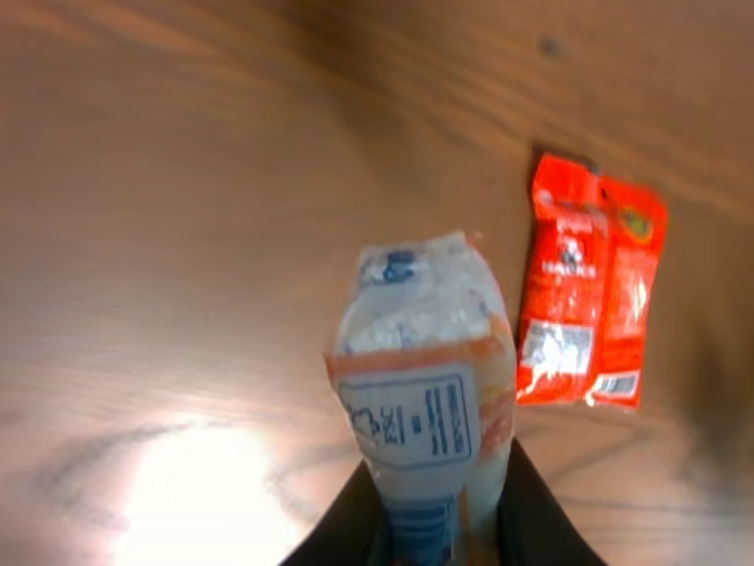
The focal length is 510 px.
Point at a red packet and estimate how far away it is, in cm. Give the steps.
Position in the image: (600, 214)
Edge pixels: (582, 399), (602, 175)
Size in the image = sqrt((602 - 582)^2 + (399 - 175)^2) = 225 px
True size ≈ 15.2 cm
Distance = focal length * true size / size in the image = 510 * 15.2 / 225 = 34.5 cm
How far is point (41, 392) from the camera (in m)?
0.248
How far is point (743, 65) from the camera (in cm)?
39.8
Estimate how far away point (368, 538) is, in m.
0.061
